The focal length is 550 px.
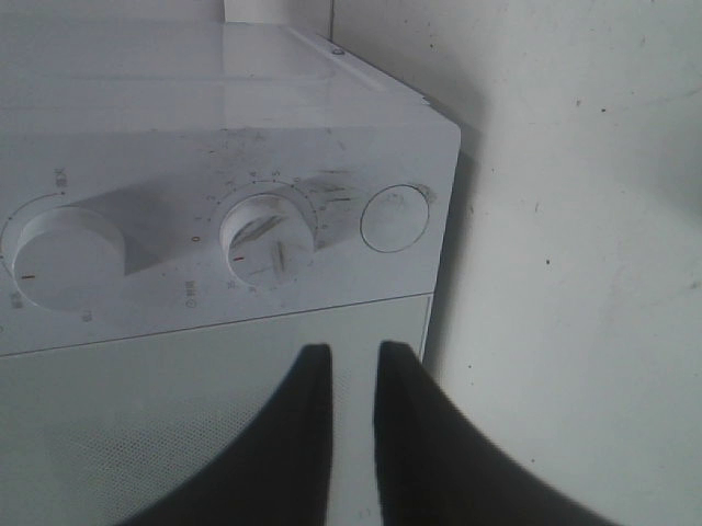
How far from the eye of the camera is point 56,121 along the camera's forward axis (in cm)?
20.3

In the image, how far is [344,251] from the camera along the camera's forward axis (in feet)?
0.84

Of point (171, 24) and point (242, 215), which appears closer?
point (242, 215)

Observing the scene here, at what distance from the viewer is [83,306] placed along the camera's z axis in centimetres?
20.8

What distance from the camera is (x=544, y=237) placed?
0.757ft

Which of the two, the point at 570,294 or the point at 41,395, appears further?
the point at 41,395

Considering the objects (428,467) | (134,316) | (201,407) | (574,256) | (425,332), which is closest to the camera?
(428,467)

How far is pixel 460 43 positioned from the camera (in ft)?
0.92

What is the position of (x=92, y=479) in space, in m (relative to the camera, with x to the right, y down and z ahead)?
(-0.126, 0.116, 0.270)

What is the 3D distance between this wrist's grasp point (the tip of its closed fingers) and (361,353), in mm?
174

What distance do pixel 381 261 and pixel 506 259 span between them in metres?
0.06

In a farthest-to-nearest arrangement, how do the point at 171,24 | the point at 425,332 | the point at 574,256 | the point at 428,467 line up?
the point at 171,24, the point at 425,332, the point at 574,256, the point at 428,467

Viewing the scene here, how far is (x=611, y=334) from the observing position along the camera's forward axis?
0.20 m

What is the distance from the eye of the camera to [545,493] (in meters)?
0.07

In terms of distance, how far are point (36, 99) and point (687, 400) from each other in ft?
0.86

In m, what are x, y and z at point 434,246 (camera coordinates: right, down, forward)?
(0.042, 0.002, 0.273)

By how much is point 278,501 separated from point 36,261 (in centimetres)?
16.8

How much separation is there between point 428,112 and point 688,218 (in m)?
0.12

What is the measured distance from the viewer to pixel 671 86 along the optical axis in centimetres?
17.0

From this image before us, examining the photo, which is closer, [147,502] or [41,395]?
[41,395]

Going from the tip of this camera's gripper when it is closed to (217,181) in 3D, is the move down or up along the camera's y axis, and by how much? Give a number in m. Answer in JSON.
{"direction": "up", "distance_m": 0.056}

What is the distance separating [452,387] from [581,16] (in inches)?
8.00

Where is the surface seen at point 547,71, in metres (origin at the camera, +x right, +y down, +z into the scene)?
(0.079, -0.068, 0.221)

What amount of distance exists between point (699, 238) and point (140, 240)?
196mm

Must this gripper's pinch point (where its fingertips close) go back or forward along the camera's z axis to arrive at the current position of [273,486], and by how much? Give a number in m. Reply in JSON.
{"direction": "back", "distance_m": 0.053}

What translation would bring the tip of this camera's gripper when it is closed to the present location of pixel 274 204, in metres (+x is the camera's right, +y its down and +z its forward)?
(-0.031, -0.047, 0.103)

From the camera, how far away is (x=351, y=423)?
1.038 ft
